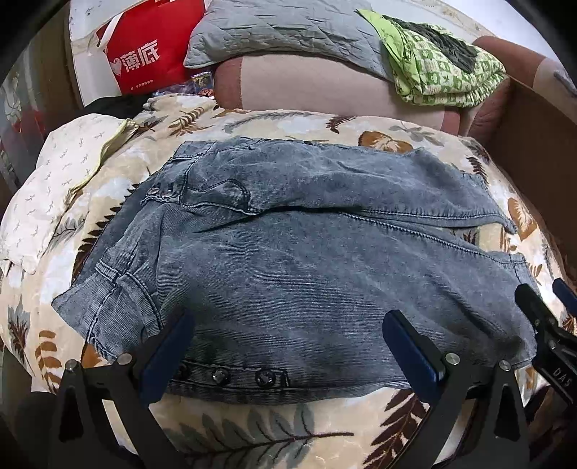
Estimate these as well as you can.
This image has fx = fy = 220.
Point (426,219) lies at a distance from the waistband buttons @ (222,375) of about 253 mm.
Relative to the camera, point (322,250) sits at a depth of 199 mm.
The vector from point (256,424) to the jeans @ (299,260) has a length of 136 mm.
